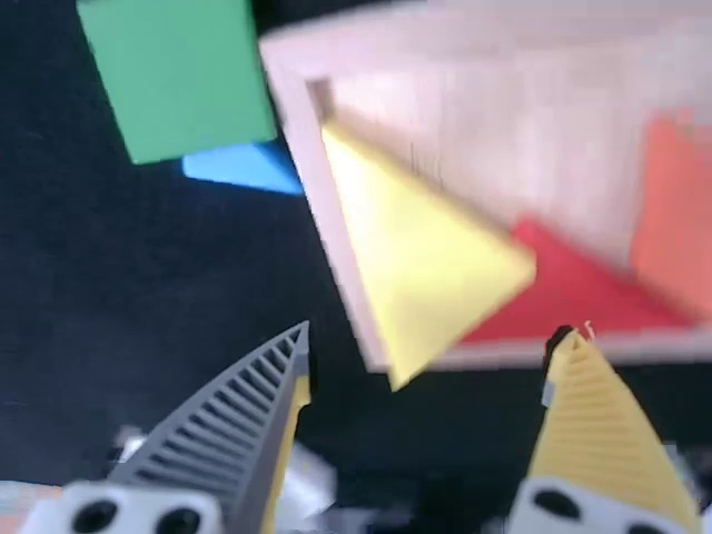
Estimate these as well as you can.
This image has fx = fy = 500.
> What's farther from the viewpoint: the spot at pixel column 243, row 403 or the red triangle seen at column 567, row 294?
red triangle seen at column 567, row 294
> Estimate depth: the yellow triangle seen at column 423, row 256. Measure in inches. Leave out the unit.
5.7
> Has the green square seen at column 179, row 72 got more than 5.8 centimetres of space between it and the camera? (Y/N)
Y
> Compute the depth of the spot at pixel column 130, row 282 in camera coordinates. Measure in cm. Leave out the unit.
18.2
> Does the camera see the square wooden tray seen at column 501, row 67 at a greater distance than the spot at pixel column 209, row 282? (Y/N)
N
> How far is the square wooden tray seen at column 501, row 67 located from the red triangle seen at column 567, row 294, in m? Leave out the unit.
0.073
